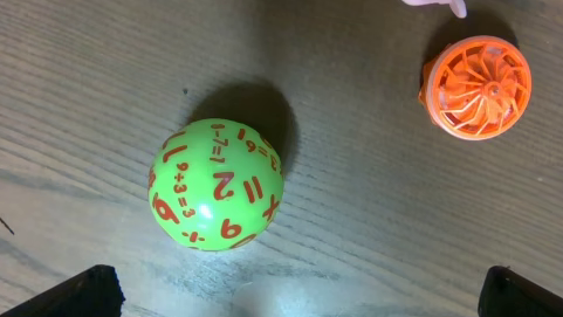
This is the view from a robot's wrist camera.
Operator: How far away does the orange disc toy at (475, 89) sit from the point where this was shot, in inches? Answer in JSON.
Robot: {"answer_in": 7.3}
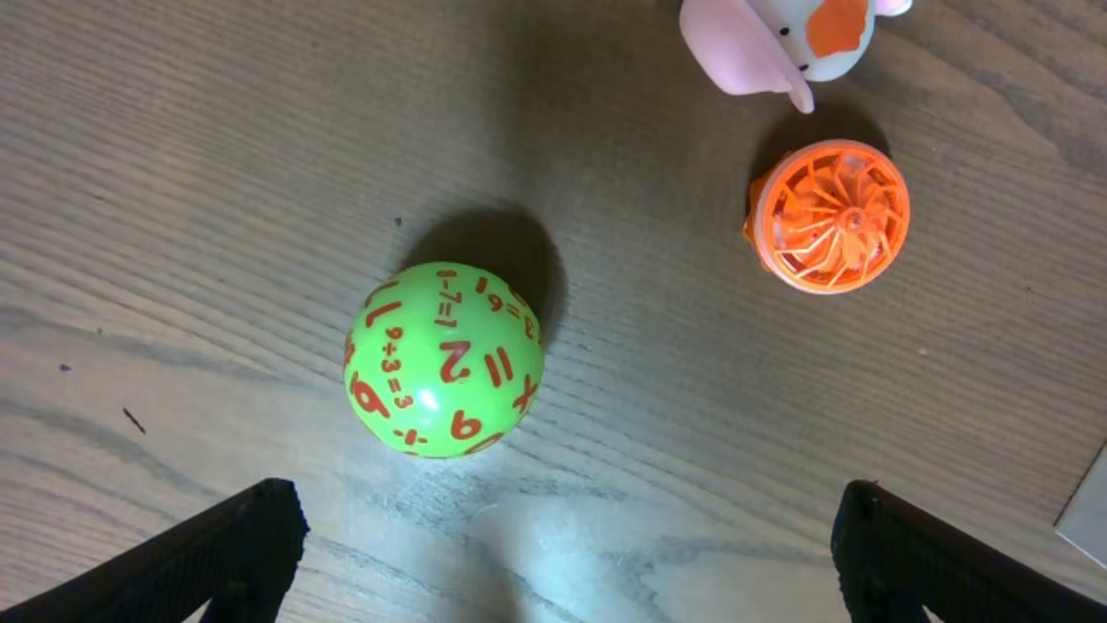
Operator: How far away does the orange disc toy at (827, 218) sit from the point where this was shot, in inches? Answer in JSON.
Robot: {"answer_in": 7.3}
